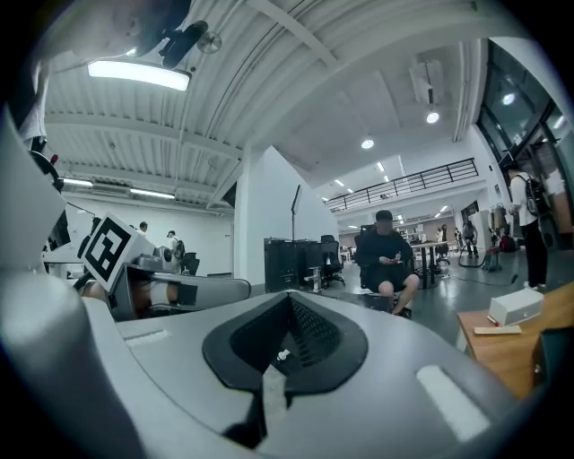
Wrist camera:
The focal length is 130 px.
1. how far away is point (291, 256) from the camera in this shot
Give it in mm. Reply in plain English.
Relative to the camera, point (291, 256) sits at a depth of 1841 millimetres.
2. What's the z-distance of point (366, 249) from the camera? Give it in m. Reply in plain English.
From the viewpoint of this photo, point (366, 249) is 1.206 metres away.
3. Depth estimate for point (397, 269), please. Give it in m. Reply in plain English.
The distance between the lens and point (397, 269) is 0.995 metres.
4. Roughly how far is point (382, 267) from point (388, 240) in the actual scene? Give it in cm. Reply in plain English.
Measured point to point, point (382, 267) and point (388, 240) are 27.2 centimetres apart.
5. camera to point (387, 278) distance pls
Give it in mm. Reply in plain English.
The z-distance from the camera to point (387, 278) is 1005 millimetres.
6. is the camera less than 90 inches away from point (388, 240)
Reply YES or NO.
YES
